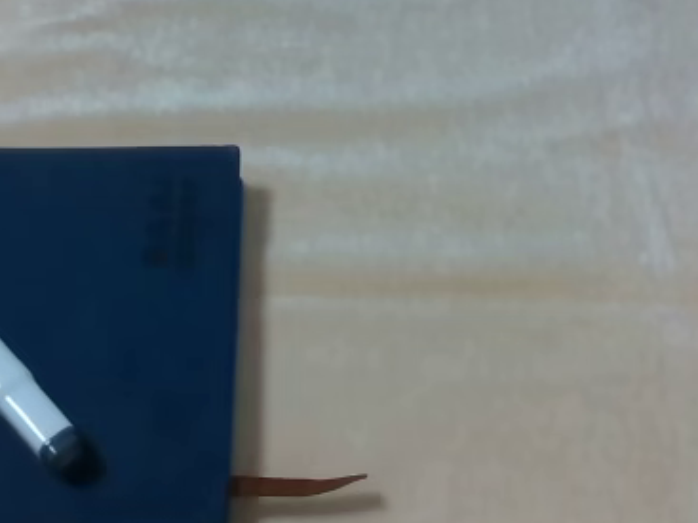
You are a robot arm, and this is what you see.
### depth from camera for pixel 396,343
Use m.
0.418 m

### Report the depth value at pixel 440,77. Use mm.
496 mm

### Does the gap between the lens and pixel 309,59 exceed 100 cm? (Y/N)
N

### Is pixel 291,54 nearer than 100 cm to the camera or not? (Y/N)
Y

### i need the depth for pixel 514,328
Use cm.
42.3 cm

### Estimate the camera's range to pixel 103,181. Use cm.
43.4 cm

